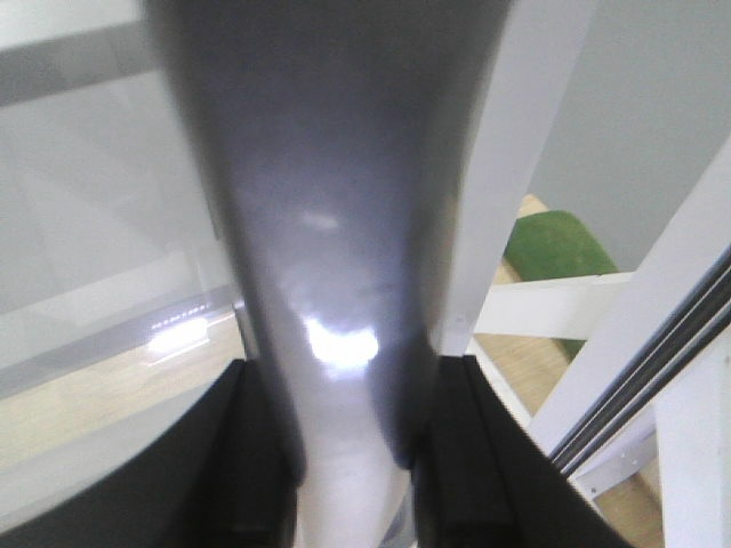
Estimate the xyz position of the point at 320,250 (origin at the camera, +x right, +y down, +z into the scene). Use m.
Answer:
(-0.004, 0.000, 0.065)

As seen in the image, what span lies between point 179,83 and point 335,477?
0.076 meters

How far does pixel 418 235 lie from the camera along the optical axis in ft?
0.220

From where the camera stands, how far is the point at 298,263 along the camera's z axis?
0.066m

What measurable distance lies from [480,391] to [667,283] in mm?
467

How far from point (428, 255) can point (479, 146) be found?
114 millimetres

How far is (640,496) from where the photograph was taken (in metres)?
1.131

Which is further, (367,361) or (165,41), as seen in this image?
(367,361)

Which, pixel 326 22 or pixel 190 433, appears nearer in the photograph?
pixel 326 22

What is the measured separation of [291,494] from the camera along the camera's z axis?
0.096 metres

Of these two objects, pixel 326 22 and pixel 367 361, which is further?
pixel 367 361

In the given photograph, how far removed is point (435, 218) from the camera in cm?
6.8

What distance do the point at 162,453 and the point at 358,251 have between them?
4.1 centimetres

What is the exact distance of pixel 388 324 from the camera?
7.5 centimetres

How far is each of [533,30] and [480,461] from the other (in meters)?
0.119

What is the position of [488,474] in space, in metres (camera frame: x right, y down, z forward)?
(0.019, 0.031, 0.079)

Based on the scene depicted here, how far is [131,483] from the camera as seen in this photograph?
0.073 m

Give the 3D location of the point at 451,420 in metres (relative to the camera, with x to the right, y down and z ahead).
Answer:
(0.015, 0.027, 0.090)

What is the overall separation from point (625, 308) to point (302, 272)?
0.568 meters

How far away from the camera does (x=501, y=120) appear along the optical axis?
0.561 feet

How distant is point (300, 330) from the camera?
0.241ft
